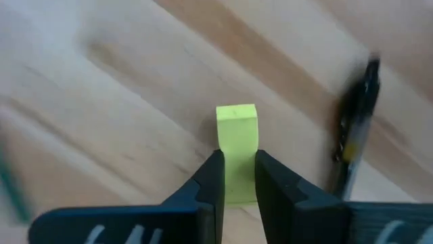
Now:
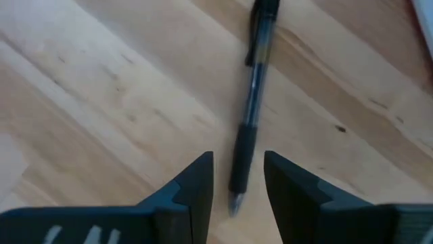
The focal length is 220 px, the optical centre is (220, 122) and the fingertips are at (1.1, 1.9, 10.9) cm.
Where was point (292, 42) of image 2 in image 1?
[385, 132]
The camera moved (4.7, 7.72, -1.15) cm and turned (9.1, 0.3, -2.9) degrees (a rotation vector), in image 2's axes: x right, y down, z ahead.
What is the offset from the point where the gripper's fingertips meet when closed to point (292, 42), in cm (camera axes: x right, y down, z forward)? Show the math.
Match in image 1: (385, 132)
Lens distortion: small
Without the rotation = (385, 132) rotated by (-9.1, -0.3, 2.9) degrees = (385, 176)
Parallax in y = 176 - 42 = 134 px
Pixels from centre = 176 - 122 = 54 px
Depth = (focal length * move down - pixels from centre * move ahead) / parallax = (220 * 7.72 - 54 * (-1.15)) / 134 = (1698.4 - (-62.1)) / 134 = 1760.5 / 134 = 13.1 cm
Right of the camera = (x - centre x) * depth / focal length = (292 - 220) * 13.1 / 220 = 4.3 cm
Down from the camera = (y - centre y) * depth / focal length = (42 - 122) * 13.1 / 220 = -4.8 cm
From the fingertips = (right, down, depth) - fingertips = (4.3, -4.8, 13.1) - (1.1, 1.9, 10.9) = (3.2, -6.7, 2.2) cm
If I closed now, would that point be between the fingertips? no
